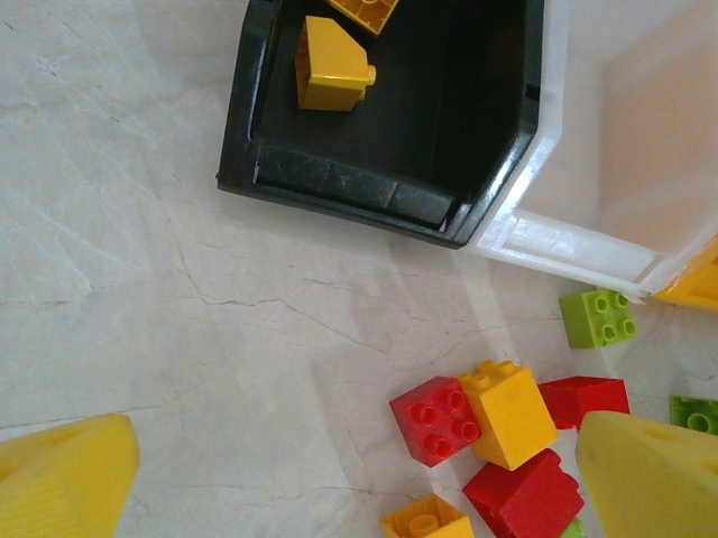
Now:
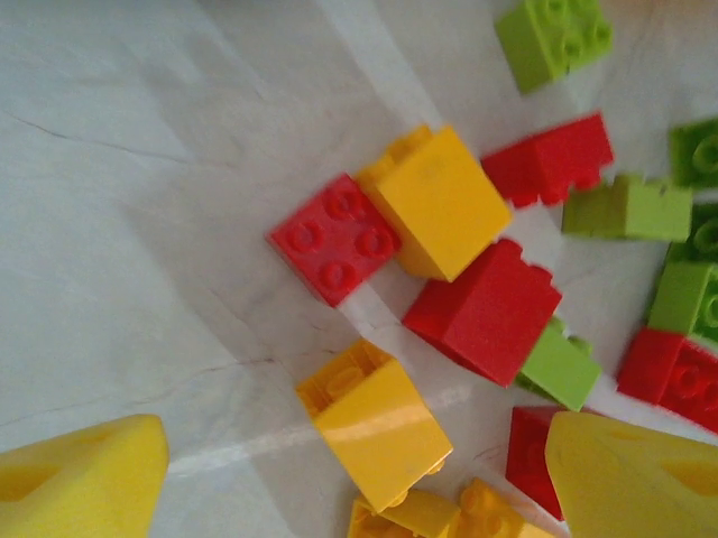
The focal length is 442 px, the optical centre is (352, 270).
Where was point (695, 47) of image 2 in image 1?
[691, 343]
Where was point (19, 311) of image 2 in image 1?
[233, 410]
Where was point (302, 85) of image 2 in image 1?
[435, 312]
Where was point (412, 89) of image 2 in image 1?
[500, 329]
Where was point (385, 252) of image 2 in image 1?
[471, 438]
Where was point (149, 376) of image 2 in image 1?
[292, 480]
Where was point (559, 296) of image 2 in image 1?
[582, 502]
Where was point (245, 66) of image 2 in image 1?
[405, 293]
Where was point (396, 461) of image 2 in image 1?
out of view
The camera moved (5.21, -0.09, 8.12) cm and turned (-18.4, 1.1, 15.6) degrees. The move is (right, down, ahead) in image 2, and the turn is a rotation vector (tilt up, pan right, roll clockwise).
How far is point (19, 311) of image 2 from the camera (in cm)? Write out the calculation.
Match in image 1: (233, 410)
Lens distortion: small
Without the rotation = (233, 410) rotated by (18.4, -1.1, -15.6) degrees = (252, 292)
Shift in x = 252 - 19 = 233 px
Pixels from centre = 252 - 352 = -100 px
Depth = (focal length · move right - pixels from centre · move ahead) / shift = (442 · 5.21 - (-100) · 8.12) / 233 = (2302.82 - (-812)) / 233 = 3114.82 / 233 = 13.4 cm
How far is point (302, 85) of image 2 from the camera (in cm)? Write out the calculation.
Match in image 1: (435, 312)
Lens distortion: small
Without the rotation = (435, 312) rotated by (18.4, -1.1, -15.6) degrees = (417, 146)
Shift in x = 417 - 302 = 115 px
Pixels from centre = 417 - 352 = 65 px
Depth = (focal length · move right - pixels from centre · move ahead) / shift = (442 · 5.21 - 65 · 8.12) / 115 = (2302.82 - 527.8) / 115 = 1775.02 / 115 = 15.4 cm
